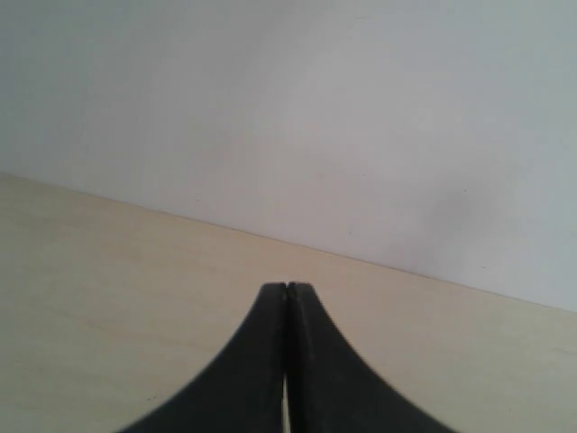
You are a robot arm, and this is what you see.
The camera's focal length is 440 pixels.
measured distance the spot at (x=345, y=217) to the spot at (x=403, y=63) (cm):
25.1
deeper of the spot at (x=90, y=413) and the spot at (x=345, y=217):
spot at (x=345, y=217)
proximity winner the spot at (x=384, y=318) vs the spot at (x=489, y=190):
spot at (x=384, y=318)
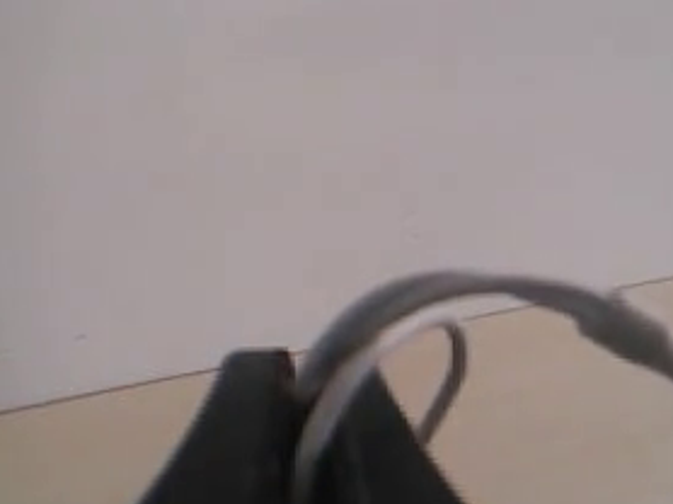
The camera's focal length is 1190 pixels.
measured distance the spot at (x=468, y=444) to the spot at (x=308, y=476) (cm):
62.1
deeper of the spot at (x=456, y=6) and the spot at (x=468, y=444):
spot at (x=468, y=444)
proximity winner the spot at (x=337, y=37) vs the spot at (x=381, y=284):
spot at (x=337, y=37)
